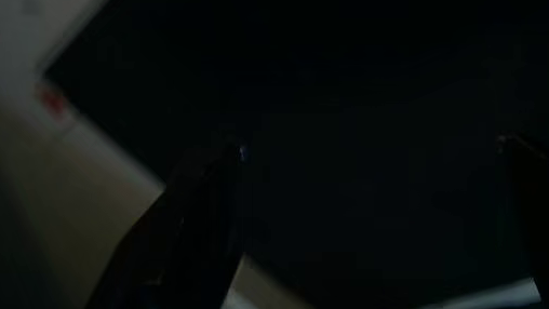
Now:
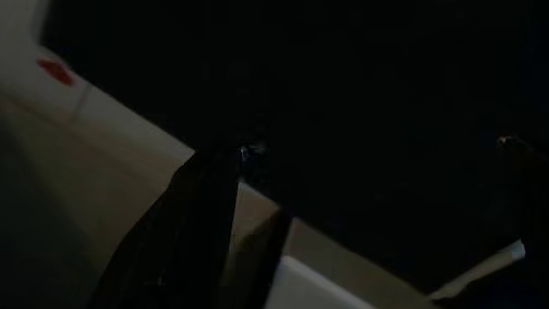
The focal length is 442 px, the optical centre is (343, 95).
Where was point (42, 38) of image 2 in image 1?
[48, 72]
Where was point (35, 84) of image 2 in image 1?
[28, 105]
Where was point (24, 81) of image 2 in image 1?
[18, 100]
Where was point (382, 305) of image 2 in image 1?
out of view
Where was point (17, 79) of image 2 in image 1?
[12, 97]
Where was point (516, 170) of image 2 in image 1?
on the gripper
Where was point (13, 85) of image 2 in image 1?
[5, 100]
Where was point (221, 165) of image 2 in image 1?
on the gripper
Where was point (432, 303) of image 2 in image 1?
out of view
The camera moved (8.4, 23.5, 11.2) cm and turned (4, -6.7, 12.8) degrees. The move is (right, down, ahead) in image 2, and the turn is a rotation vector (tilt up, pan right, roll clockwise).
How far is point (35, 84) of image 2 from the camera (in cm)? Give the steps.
Match in image 1: (28, 105)
Lens distortion: small
With the camera's turn undone = (28, 105) rotated by (-4, 6.7, -12.8) degrees = (110, 194)
Parallax in y = 194 - 84 = 110 px
Pixels from centre = 194 - 95 = 99 px
Depth = (focal length · move down - pixels from centre · move ahead) / parallax = (442 · 23.5 - 99 · 11.2) / 110 = (10387 - 1108.8) / 110 = 9278.2 / 110 = 84.3 cm
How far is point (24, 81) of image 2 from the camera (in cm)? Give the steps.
Match in image 1: (18, 100)
Lens distortion: small
With the camera's turn undone = (18, 100) rotated by (-4, 6.7, -12.8) degrees = (101, 191)
Parallax in y = 191 - 81 = 110 px
Pixels from centre = 191 - 95 = 96 px
Depth = (focal length · move down - pixels from centre · move ahead) / parallax = (442 · 23.5 - 96 · 11.2) / 110 = (10387 - 1075.2) / 110 = 9311.8 / 110 = 84.7 cm
